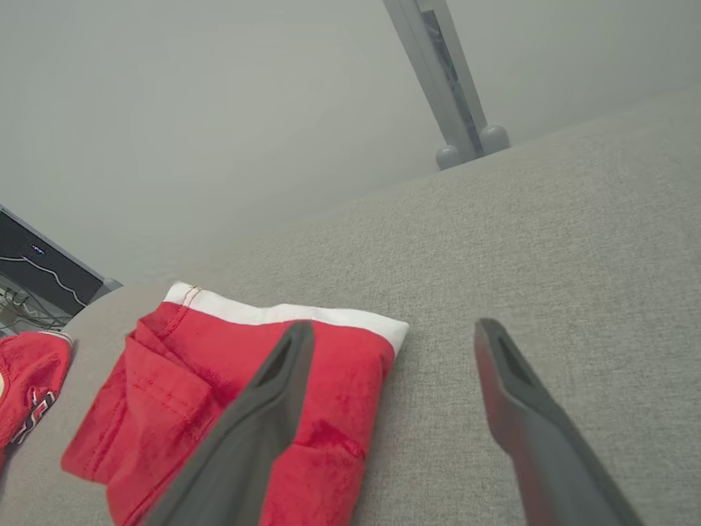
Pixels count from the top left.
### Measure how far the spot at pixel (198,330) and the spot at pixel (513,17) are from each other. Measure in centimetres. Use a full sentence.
Taking depth into account, the spot at pixel (198,330) and the spot at pixel (513,17) are 52.3 cm apart.

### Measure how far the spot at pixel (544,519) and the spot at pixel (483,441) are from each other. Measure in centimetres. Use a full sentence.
Taking depth into account, the spot at pixel (544,519) and the spot at pixel (483,441) are 12.4 cm apart.

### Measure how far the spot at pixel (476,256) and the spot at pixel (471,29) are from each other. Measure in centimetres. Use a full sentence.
Taking depth into account, the spot at pixel (476,256) and the spot at pixel (471,29) are 40.5 cm apart.

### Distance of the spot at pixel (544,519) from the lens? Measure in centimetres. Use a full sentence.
The distance between the lens and the spot at pixel (544,519) is 6.0 cm.

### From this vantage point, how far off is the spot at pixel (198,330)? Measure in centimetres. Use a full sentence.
The distance from the camera to the spot at pixel (198,330) is 25.5 cm.

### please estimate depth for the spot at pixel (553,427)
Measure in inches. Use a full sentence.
From where the picture was taken, the spot at pixel (553,427) is about 2.7 in away.

